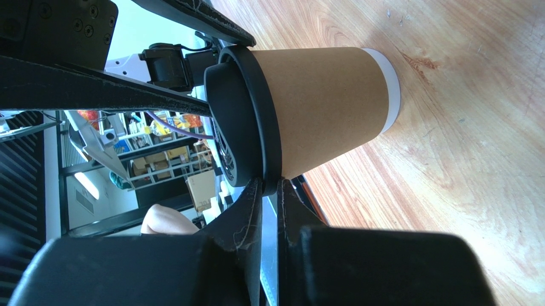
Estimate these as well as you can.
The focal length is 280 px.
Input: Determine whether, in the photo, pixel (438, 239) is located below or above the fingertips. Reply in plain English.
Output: In the photo, pixel (438, 239) is below the fingertips.
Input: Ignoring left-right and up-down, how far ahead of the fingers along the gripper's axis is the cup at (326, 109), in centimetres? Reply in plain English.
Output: In the gripper's forward direction, the gap from the tips to the cup at (326, 109) measures 2.5cm.
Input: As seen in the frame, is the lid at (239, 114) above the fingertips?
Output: Yes.
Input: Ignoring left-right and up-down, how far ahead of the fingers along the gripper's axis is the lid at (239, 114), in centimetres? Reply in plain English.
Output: In the gripper's forward direction, the gap from the tips to the lid at (239, 114) measures 1.5cm.
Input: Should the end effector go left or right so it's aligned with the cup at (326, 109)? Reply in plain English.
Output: To reach the cup at (326, 109), the hand has to go right.
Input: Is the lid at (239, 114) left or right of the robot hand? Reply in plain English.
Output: In this image, the lid at (239, 114) sits on the gripper's left.
